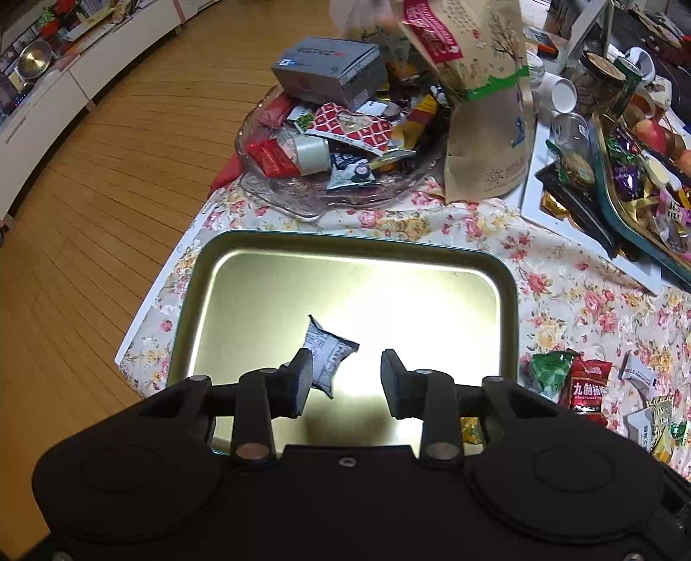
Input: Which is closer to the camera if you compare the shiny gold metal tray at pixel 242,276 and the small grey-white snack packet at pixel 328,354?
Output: small grey-white snack packet
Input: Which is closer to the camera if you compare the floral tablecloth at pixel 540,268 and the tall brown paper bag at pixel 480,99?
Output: tall brown paper bag
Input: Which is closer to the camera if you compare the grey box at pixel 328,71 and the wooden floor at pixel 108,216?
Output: grey box
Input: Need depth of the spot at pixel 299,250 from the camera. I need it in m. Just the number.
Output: 0.327
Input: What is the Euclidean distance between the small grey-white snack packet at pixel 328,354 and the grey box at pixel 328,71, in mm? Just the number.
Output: 295
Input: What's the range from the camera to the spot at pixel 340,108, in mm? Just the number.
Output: 332
